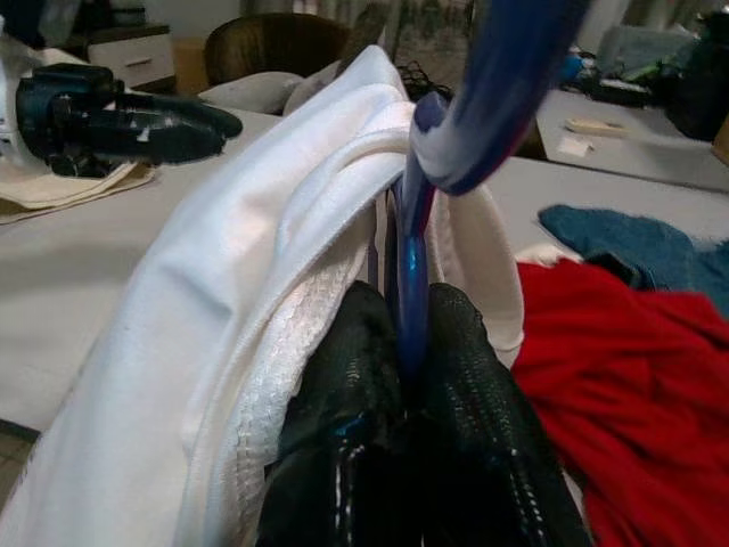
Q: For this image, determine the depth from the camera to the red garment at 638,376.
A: Roughly 12.5in.
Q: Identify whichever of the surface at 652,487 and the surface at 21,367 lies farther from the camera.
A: The surface at 21,367 is further.
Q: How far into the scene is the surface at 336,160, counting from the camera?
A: That's 3.6in.
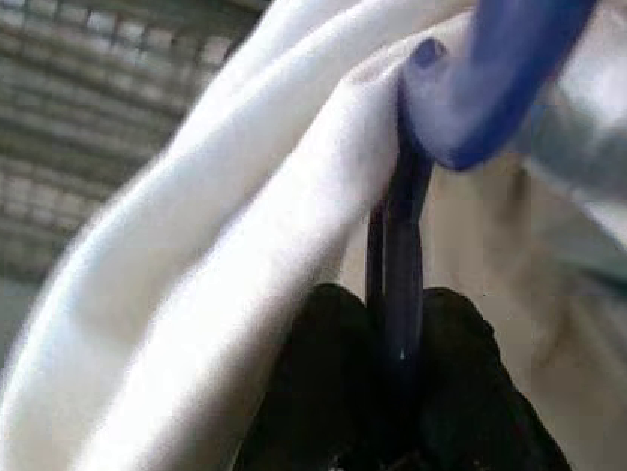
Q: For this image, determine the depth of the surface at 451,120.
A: Roughly 2.4in.
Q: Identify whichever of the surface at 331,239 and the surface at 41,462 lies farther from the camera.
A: The surface at 41,462 is further.
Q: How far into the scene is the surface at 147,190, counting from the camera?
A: That's 3.9in.
